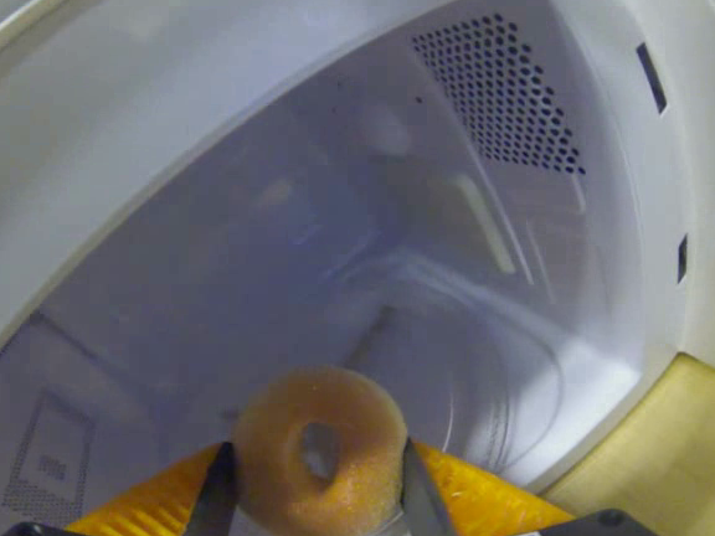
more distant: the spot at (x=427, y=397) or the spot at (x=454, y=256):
the spot at (x=454, y=256)
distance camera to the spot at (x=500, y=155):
0.134 m
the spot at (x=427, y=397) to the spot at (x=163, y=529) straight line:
0.150 m
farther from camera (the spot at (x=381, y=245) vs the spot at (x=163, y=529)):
the spot at (x=381, y=245)
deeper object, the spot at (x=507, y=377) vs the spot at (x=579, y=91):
the spot at (x=507, y=377)
